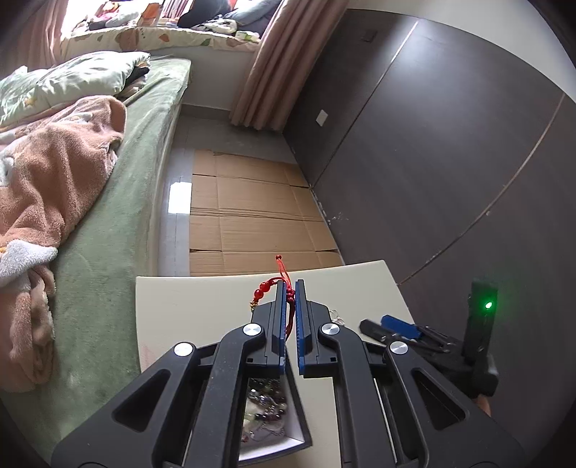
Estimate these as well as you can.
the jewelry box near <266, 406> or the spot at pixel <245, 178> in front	The jewelry box near <266, 406>.
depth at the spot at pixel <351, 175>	102.0 centimetres.
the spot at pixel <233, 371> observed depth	5.5 centimetres.
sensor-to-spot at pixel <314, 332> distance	8.0 centimetres.
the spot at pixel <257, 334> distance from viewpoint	7.5 centimetres.
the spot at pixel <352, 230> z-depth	100.7 centimetres.
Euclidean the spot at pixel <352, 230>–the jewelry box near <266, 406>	91.8 centimetres.
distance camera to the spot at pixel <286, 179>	129.8 centimetres.
